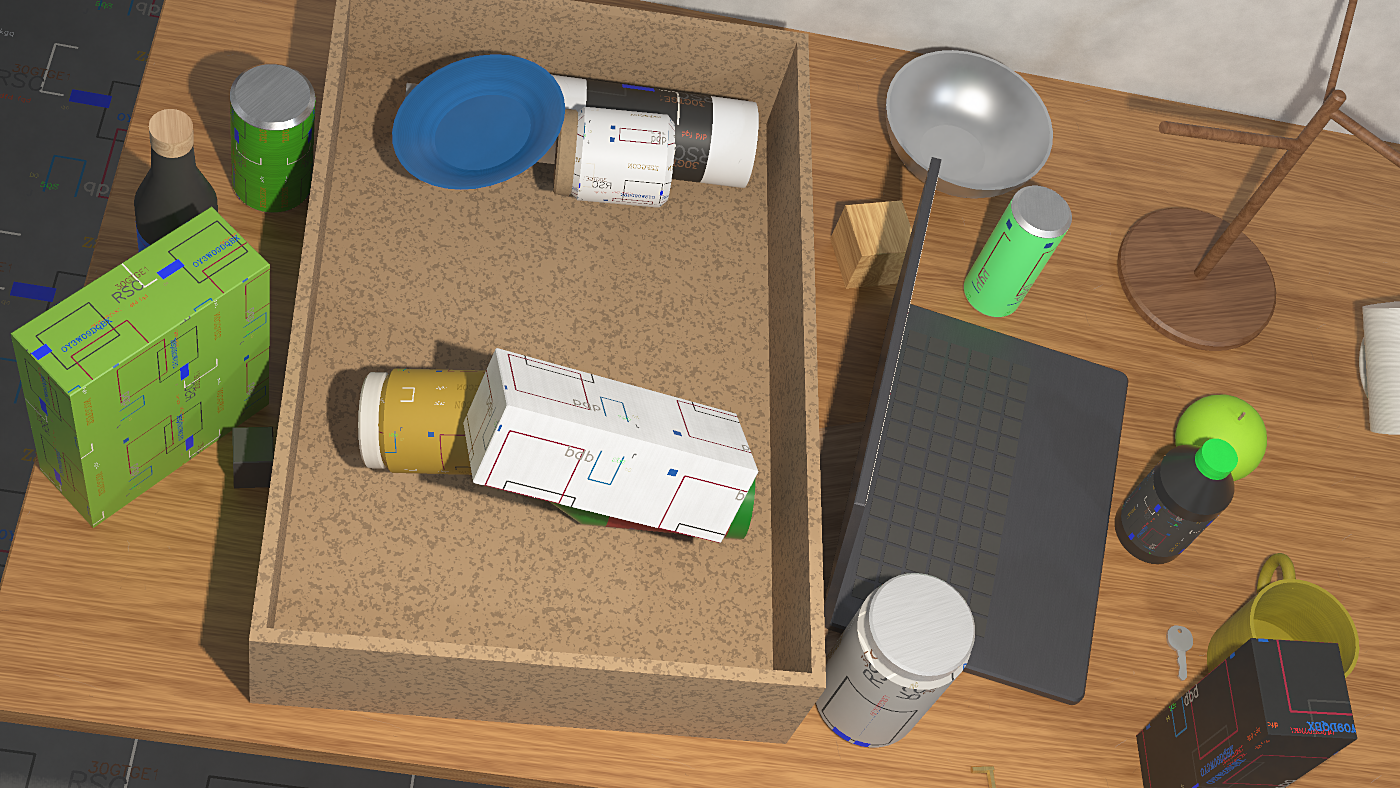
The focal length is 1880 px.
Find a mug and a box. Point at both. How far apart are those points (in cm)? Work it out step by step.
Mug: pixel (1381, 366), depth ≈ 156.2 cm
Box: pixel (607, 447), depth ≈ 131.4 cm
Offset in the image plane ≈ 63.2 cm
Depth offset = 156.2 - 131.4 = 24.8 cm
Distance = sqrt(offset in the image plane^2 + depth offset^2) = sqrt(63.2^2 + 24.8^2) = 67.9 cm
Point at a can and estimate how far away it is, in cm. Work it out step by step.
Position in the image: (272, 137)
Edge pixels: (231, 138), (313, 138)
Span in the image = 313 - 231 = 82 px
Real span ≈ 6.4 cm
Depth = focal length * real span / span in the image = 1880 * 6.4 / 82 = 146.7 cm
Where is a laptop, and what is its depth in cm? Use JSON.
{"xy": [985, 485], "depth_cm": 156.7}
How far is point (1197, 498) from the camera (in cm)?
149.1
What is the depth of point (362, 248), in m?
1.57
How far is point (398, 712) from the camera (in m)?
1.38
